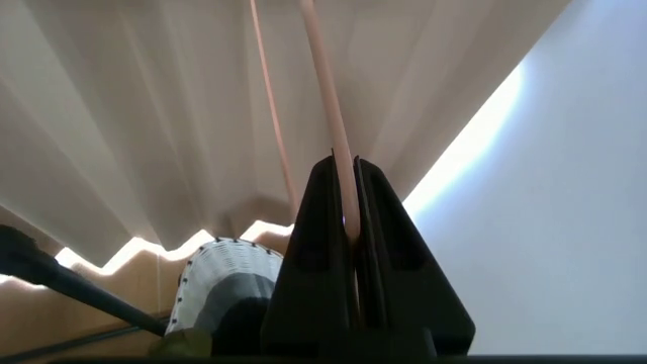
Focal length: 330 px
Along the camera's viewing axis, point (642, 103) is 47.8 cm out.
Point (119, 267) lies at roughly 93.1 cm from the camera.
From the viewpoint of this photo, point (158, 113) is 59.1 cm away.
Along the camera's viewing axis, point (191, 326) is 56.4 cm out.
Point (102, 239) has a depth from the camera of 89.4 cm.
